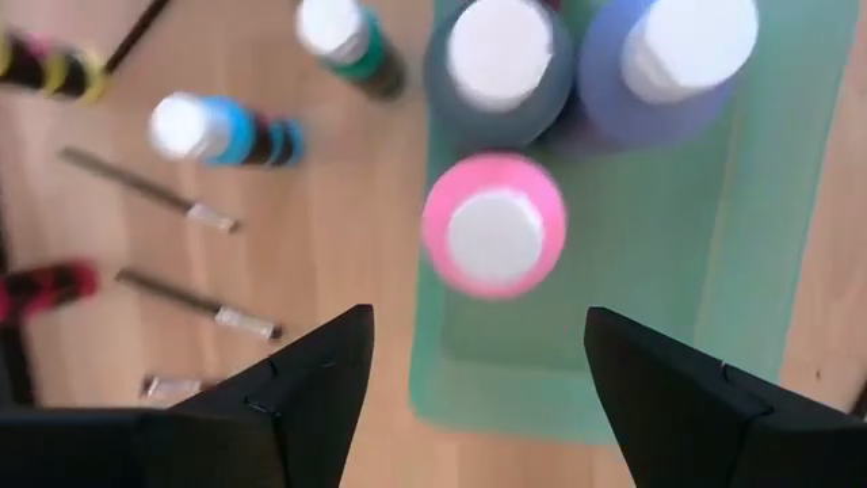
depth to the pink bottle (millimeters): 122
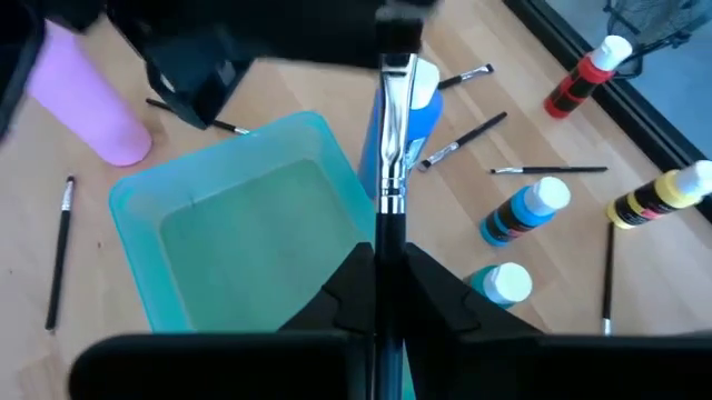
depth to the blue bottle at (530, 209) (millimeters): 293
